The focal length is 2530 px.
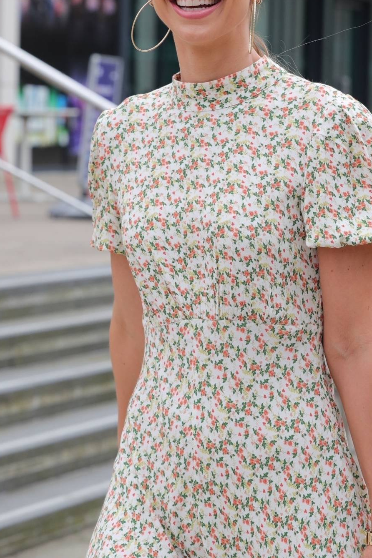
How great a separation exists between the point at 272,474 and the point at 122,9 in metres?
28.2

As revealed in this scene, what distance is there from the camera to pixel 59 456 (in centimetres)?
1017

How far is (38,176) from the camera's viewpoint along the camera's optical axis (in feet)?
95.4

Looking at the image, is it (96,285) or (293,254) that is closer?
(293,254)

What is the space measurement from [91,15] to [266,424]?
89.5 feet

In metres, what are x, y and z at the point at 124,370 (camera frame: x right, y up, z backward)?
(-0.10, -0.15, -4.07)

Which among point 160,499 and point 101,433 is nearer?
point 160,499

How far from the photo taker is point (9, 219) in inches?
766

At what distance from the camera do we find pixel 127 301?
4.01 m

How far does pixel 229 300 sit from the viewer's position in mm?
3559

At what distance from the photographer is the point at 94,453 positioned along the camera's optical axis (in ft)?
34.6

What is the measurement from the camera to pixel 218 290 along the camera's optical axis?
356 cm

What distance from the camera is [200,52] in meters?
3.70

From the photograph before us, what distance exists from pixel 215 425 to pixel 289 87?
504 millimetres

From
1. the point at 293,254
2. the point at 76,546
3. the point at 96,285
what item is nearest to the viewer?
the point at 293,254

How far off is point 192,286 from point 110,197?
39cm

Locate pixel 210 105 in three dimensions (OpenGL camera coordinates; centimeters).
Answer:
(4, 25, -371)

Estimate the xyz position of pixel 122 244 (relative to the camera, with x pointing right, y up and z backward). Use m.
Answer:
(-0.10, 0.05, -3.94)

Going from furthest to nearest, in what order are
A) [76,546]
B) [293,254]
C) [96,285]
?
1. [96,285]
2. [76,546]
3. [293,254]

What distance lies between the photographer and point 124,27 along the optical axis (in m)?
31.5

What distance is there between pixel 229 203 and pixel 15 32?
954 inches

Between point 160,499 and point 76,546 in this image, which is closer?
point 160,499

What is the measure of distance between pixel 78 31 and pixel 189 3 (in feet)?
87.8
